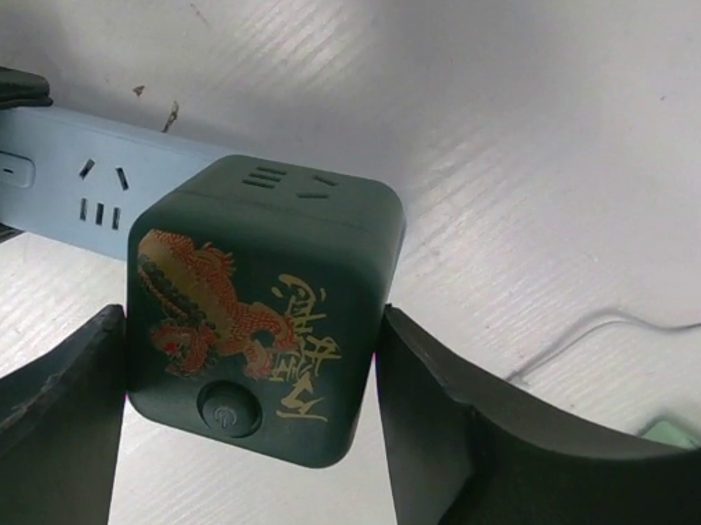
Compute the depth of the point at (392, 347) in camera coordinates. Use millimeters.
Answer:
Close to 126 millimeters.
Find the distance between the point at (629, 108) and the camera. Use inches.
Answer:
Roughly 8.5 inches from the viewpoint.
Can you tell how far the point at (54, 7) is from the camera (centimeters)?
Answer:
20.0 centimeters.
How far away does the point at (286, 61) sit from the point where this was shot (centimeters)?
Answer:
I'd say 20.8 centimeters.
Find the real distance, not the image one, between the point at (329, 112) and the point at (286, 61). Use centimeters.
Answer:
About 2.4 centimeters, straight-line.
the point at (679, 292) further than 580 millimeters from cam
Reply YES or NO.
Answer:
NO.
